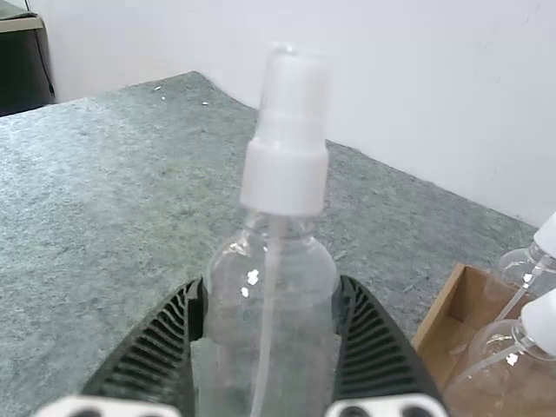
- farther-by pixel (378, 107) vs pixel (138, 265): 0.15 m
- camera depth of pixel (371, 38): 0.42 m
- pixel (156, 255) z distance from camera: 0.31 m
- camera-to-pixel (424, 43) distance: 0.39 m
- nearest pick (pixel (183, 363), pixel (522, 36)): pixel (183, 363)
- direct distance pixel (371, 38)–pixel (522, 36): 0.15 m
